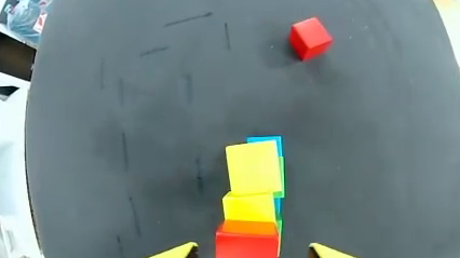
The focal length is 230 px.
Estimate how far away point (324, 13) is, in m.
0.22
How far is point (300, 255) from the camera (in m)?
0.22
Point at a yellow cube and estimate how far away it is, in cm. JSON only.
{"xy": [253, 162], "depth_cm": 13.2}
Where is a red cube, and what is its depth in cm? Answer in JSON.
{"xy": [247, 245], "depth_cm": 10.4}
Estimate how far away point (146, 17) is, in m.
0.23
